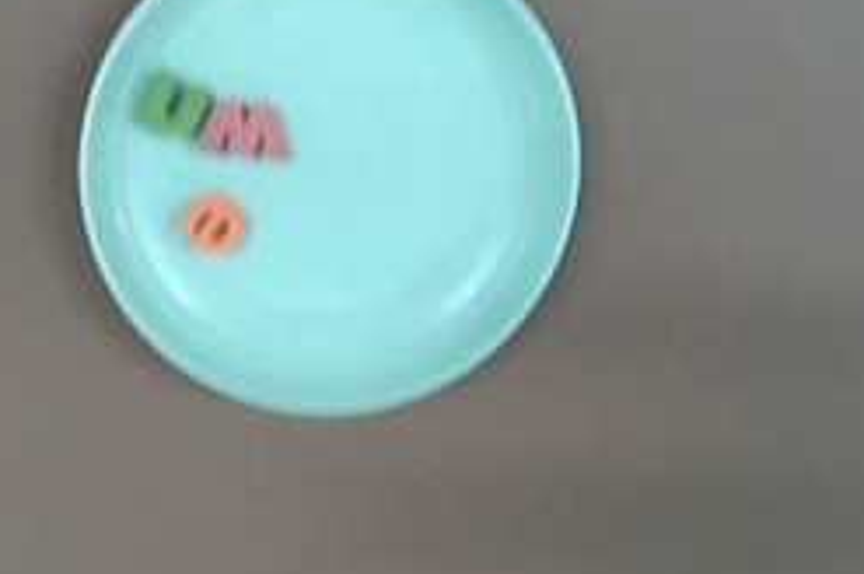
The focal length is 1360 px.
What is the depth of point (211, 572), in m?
0.605
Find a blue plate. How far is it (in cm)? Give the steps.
Position in the image: (334, 78)
Edges: (82, 164), (578, 164)
Size in pixels = 578 - 82 = 496 px
Physical size ≈ 19.7 cm
Distance from the camera = focal length * physical size / size in pixels = 1360 * 19.7 / 496 = 54.0 cm
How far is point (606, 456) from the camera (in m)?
0.594
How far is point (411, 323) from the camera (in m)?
0.571
